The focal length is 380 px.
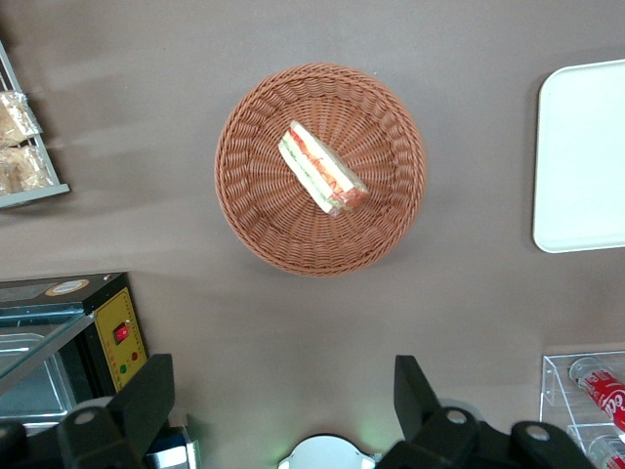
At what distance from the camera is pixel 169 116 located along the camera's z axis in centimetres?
56.8

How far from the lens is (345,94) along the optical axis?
0.517 metres

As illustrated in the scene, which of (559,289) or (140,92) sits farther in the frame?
(559,289)

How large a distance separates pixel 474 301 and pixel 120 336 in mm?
577

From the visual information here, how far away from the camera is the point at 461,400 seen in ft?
2.222

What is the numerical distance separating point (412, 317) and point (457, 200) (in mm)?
206

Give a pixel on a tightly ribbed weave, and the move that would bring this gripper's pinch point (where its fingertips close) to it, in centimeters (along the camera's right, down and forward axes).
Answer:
(254, 225), offset (-8.0, -7.4, 41.3)

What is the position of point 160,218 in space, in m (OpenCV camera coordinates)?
(-0.252, -0.035, 0.616)

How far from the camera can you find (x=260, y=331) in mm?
664

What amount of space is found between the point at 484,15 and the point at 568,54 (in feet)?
0.414

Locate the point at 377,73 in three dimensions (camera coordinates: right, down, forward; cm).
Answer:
(8.8, -23.4, 53.2)

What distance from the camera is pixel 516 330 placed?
24.87 inches

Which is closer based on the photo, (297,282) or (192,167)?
(192,167)

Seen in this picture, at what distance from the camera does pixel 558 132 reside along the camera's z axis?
21.13 inches

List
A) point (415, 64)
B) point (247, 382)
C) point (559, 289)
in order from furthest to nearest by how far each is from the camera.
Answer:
1. point (247, 382)
2. point (559, 289)
3. point (415, 64)

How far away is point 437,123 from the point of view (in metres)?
0.546

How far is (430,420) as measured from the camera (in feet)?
0.341

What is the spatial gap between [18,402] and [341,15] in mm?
755
